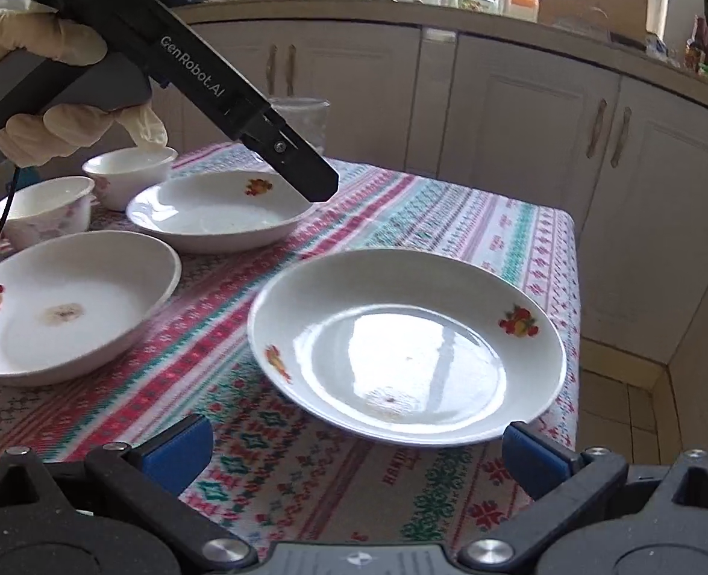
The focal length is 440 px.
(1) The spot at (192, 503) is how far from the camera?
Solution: 0.175 m
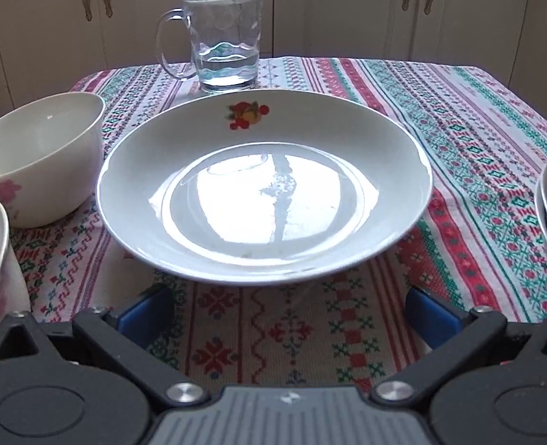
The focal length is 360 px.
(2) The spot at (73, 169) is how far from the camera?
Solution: 0.174 m
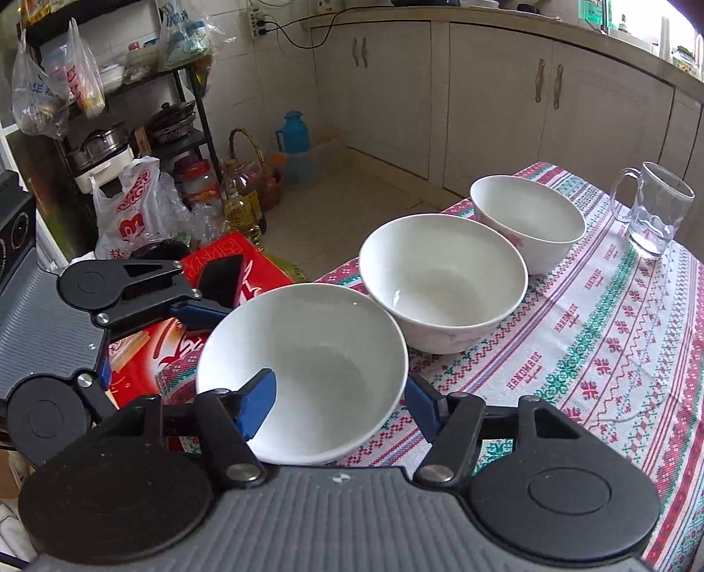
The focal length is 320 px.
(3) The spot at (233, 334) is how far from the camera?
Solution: 0.185 m
